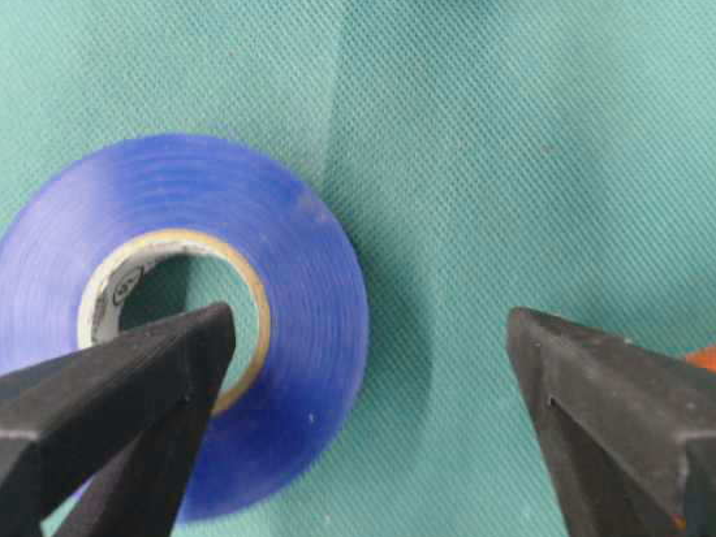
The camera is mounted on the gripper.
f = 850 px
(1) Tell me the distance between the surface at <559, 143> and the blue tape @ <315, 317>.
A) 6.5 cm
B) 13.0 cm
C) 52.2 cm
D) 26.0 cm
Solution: A
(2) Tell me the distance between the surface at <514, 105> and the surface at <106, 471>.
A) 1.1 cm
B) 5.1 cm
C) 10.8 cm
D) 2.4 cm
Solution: C
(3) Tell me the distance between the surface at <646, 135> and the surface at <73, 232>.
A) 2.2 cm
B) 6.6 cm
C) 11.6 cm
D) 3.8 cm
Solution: C
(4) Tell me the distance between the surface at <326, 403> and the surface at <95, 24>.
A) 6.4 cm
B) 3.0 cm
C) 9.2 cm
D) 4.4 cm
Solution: C
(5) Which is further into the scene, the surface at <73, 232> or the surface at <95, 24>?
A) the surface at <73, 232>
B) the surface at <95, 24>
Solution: B
